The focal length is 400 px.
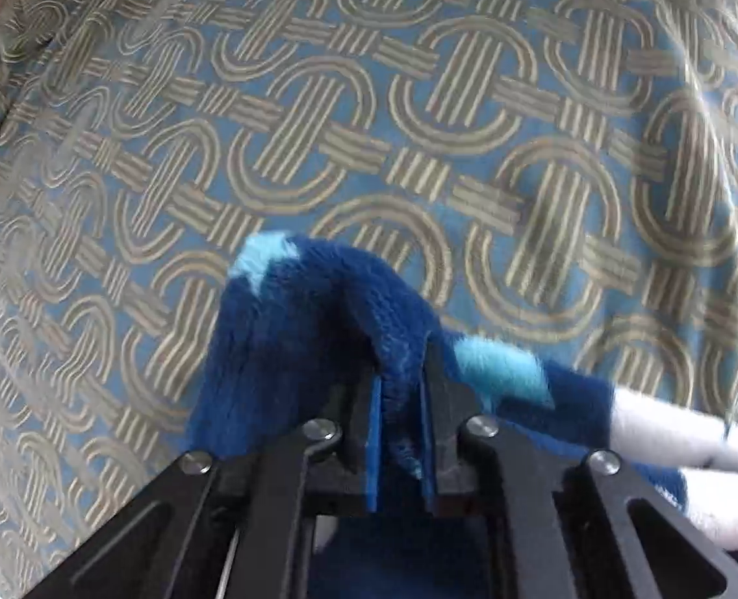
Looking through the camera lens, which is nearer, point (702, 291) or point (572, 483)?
point (572, 483)

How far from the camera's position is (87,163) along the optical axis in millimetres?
210

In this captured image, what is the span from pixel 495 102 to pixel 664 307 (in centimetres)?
12.2

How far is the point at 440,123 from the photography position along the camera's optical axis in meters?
0.168

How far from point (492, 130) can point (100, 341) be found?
231 millimetres

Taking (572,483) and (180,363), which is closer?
(572,483)

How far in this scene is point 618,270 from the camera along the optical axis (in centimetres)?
14.4

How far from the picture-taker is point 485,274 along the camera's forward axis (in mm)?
154

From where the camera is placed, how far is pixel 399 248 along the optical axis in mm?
162

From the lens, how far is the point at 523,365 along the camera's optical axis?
0.420 ft

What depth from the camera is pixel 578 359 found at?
14.1cm

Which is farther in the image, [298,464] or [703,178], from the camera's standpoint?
[703,178]

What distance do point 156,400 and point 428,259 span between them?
0.146m

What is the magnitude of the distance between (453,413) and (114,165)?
239mm

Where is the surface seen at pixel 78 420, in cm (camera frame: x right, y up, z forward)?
(-17.2, -7.7, 18.3)

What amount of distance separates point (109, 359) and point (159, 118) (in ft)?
0.469

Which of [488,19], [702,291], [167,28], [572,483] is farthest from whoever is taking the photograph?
[167,28]

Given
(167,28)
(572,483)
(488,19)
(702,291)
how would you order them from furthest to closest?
(167,28)
(488,19)
(702,291)
(572,483)

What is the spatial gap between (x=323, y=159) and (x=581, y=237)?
0.395 feet

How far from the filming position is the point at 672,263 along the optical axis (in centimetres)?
13.9

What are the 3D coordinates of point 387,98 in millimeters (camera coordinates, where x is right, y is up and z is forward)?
(8, 96, 175)

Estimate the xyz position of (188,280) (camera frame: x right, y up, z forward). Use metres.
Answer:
(-0.087, 0.007, 0.180)

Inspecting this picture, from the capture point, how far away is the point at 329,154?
17.5cm
